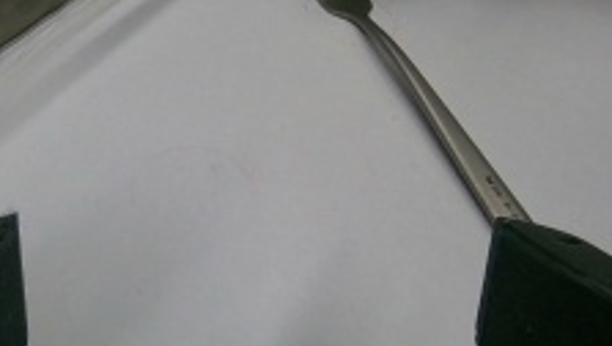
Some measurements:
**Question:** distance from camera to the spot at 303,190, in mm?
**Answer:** Somewhere near 195 mm.

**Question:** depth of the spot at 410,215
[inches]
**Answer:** About 7.8 in.

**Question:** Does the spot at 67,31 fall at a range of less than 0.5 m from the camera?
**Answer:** yes

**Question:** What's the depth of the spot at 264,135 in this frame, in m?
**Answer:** Roughly 0.208 m from the viewpoint.

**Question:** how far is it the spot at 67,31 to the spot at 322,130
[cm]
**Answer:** approx 10.4 cm

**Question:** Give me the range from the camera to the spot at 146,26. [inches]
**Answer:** It's 9.2 in away.

